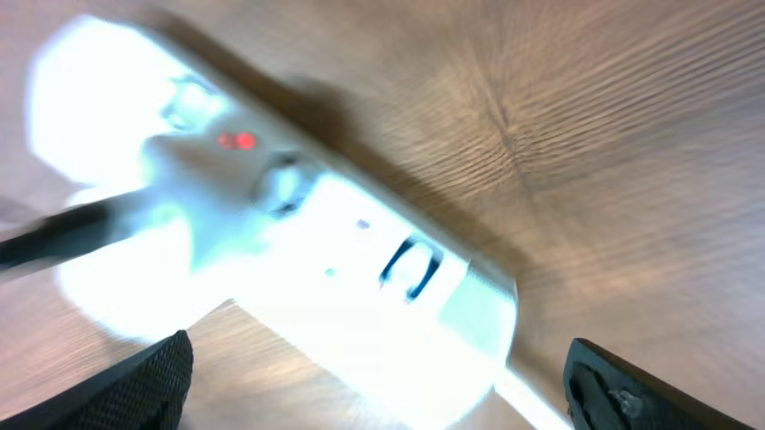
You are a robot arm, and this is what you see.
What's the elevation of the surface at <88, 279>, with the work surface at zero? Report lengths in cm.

5.9

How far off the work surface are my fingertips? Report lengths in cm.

6.7

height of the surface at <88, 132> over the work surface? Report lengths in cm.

2.7

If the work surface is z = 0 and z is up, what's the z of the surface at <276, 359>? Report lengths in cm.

0.0

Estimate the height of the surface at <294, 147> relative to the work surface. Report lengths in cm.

1.9

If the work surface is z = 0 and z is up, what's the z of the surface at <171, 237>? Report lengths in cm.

5.8

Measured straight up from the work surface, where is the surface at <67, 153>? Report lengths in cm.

2.7

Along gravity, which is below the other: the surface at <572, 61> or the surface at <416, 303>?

surface at <572, 61>

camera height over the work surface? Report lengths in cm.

14.2

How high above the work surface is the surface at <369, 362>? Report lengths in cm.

2.5

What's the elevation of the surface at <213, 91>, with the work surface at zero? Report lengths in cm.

1.9

